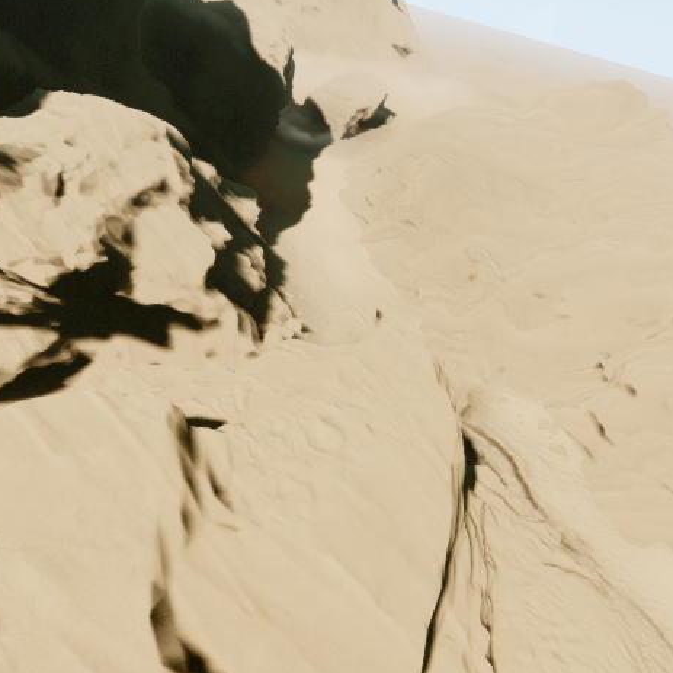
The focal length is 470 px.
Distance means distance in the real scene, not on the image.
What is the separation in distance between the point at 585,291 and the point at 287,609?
2634 cm

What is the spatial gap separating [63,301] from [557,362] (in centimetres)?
2798

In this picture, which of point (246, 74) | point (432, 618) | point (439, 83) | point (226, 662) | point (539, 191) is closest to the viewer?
point (226, 662)

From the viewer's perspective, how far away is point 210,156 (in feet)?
143

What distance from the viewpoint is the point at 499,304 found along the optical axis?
1242 inches

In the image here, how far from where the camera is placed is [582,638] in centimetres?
1207

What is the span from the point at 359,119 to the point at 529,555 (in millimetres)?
56283

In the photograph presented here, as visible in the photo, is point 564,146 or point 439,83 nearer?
point 564,146

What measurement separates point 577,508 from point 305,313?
20.3 m

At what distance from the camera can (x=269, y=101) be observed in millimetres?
45803

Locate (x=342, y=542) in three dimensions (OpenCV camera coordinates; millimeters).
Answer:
(110, 4104, 8885)

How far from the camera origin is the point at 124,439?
322 inches

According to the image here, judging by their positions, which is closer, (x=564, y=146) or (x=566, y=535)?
(x=566, y=535)

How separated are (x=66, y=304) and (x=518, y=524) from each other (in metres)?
21.3

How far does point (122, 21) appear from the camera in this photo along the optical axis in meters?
34.6

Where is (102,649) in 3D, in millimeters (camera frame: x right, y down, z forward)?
(-3351, 4478, 6233)

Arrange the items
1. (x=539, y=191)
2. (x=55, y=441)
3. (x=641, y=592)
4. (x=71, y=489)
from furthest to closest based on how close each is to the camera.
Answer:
(x=539, y=191), (x=641, y=592), (x=55, y=441), (x=71, y=489)

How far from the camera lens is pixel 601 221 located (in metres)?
30.6

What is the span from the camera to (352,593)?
27.7 feet

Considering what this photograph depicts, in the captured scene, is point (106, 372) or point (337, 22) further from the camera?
point (337, 22)

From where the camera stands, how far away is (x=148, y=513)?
7.40 m

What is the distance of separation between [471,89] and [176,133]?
208ft

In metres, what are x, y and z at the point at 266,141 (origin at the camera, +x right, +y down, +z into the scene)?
(-6.98, -19.08, 47.86)
